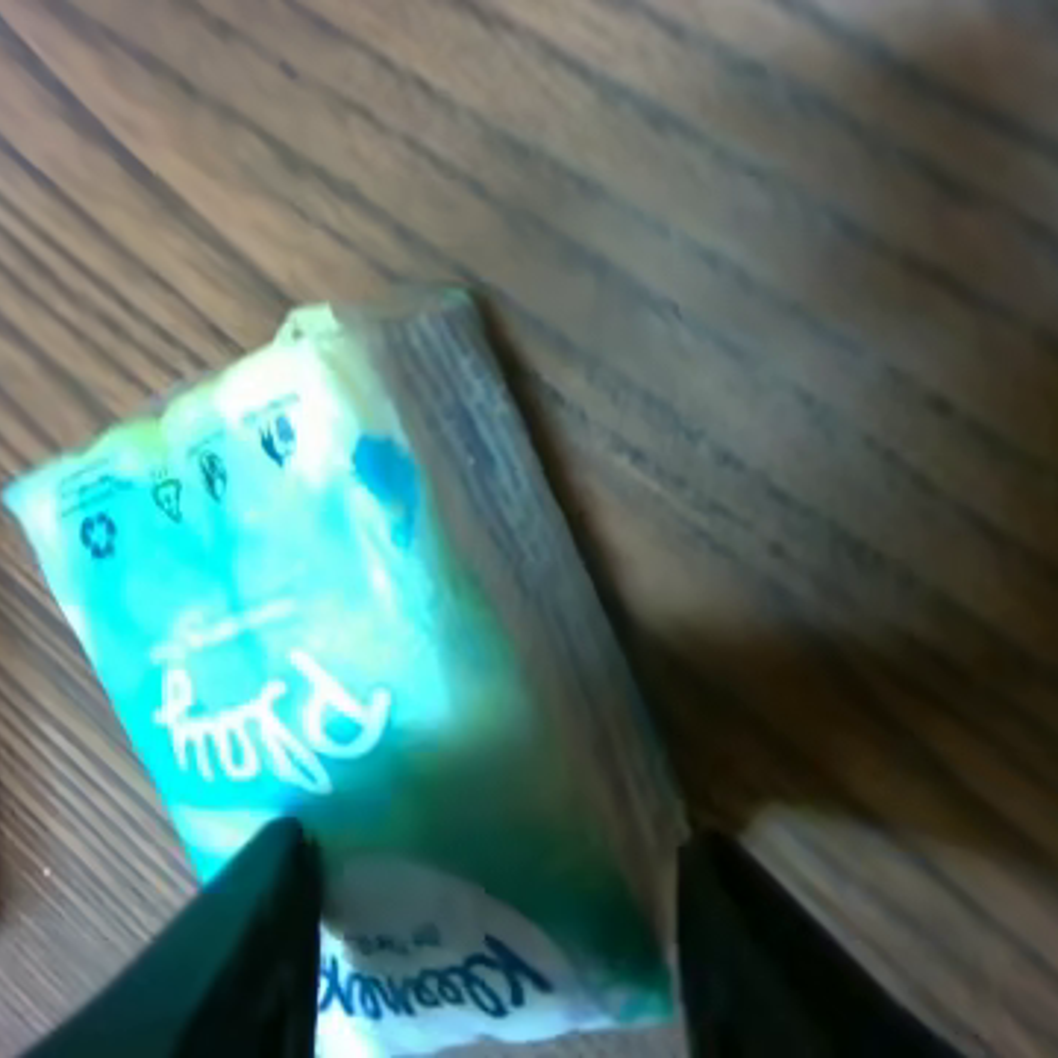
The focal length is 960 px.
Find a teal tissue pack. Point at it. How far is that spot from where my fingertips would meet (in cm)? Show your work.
Where the fingertips would meet: pixel (521, 875), depth: about 9.5 cm
Teal tissue pack: pixel (327, 648), depth: about 8.5 cm
Ahead = object depth - fingertip depth = 8.5 - 9.5 = -1.0 cm
Right of the fingertips: about -1.7 cm
Down from the fingertips: about -2.4 cm
Distance = sqrt(ahead^2 + right^2 + down^2) = sqrt((-1.0)^2 + (-1.7)^2 + (-2.4)^2) = 3.1 cm
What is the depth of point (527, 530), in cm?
9.6
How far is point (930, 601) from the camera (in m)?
0.095
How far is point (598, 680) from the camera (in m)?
0.099
